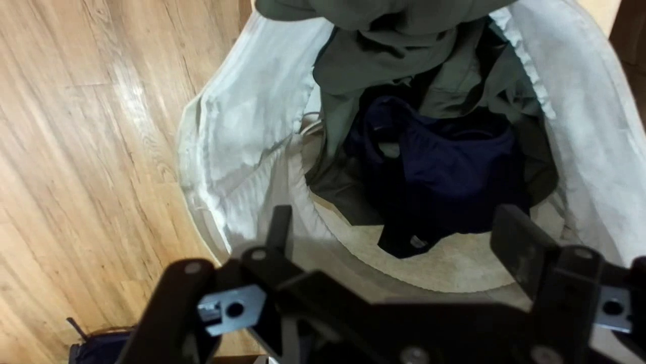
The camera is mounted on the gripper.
Input: Work out how far the navy garment at (449, 172) is from the camera's viewpoint. Answer in mm.
Output: 474
Input: The basket at (252, 86) — depth in mm?
Output: 272
Input: Let me know the depth of the point at (202, 62). Answer in mm.
Output: 995
Input: Which one is closer up, the point at (578, 154) or the point at (463, 173)?
Output: point at (578, 154)
